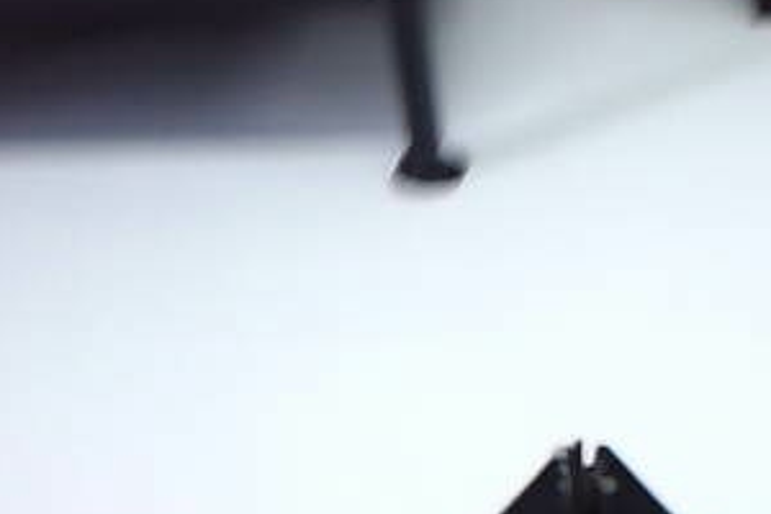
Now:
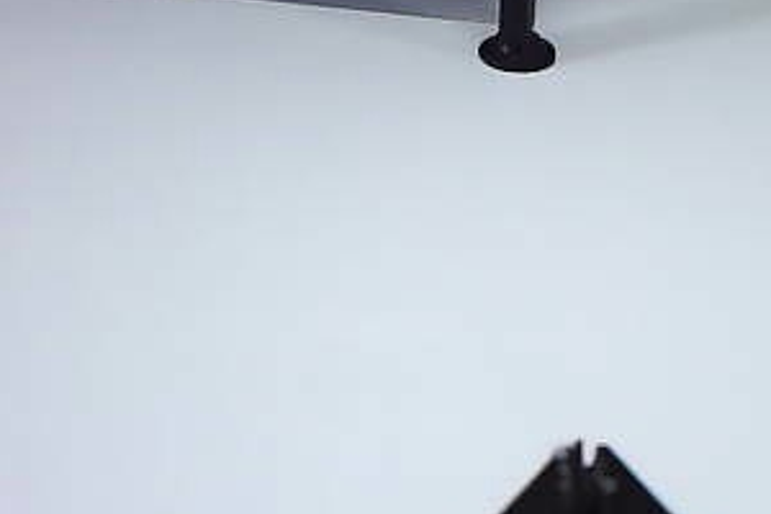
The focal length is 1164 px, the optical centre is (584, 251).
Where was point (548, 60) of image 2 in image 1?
[463, 168]
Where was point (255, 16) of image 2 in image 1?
[170, 166]
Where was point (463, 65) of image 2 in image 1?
[377, 189]
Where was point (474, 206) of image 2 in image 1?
[398, 339]
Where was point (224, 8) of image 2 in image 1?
[140, 162]
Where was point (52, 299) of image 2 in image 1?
out of view
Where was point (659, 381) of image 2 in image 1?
hidden
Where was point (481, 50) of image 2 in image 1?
[393, 171]
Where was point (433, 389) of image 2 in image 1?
out of view
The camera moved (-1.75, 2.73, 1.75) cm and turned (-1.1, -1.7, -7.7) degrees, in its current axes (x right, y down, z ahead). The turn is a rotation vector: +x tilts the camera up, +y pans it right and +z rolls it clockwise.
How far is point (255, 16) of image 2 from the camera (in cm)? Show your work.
Match in image 1: (170, 166)
Lens distortion: small
With the camera's turn undone = (170, 166) rotated by (1.1, 1.7, 7.7) degrees = (224, 92)
Shift in y = 92 - 16 = 76 px
Pixels from centre = 92 - 251 = -159 px
Depth = (focal length × move down - pixels from centre × move ahead) / shift = (1164 × 2.73 - (-159) × 1.75) / 76 = (3177.72 - (-278.25)) / 76 = 3455.97 / 76 = 45.5 cm
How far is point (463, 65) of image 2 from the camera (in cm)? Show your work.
Match in image 1: (377, 189)
Lens distortion: small
With the camera's turn undone = (377, 189) rotated by (1.1, 1.7, 7.7) degrees = (424, 142)
Shift in y = 142 - 65 = 77 px
Pixels from centre = 142 - 251 = -109 px
Depth = (focal length × move down - pixels from centre × move ahead) / shift = (1164 × 2.73 - (-109) × 1.75) / 77 = (3177.72 - (-190.75)) / 77 = 3368.47 / 77 = 43.7 cm
